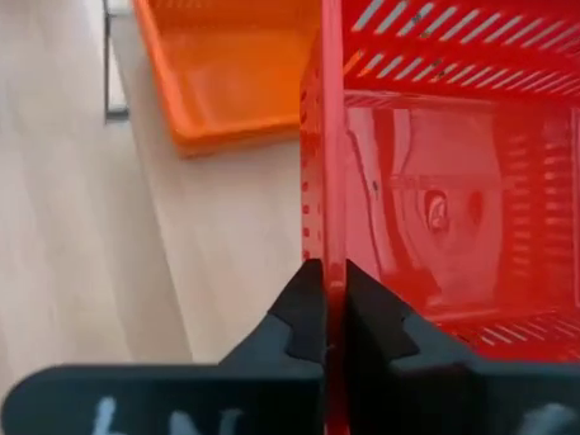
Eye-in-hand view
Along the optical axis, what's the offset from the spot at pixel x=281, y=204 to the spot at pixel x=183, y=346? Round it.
8 cm
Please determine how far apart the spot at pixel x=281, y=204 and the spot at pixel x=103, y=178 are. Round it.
20 cm
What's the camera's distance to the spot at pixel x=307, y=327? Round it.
7 cm
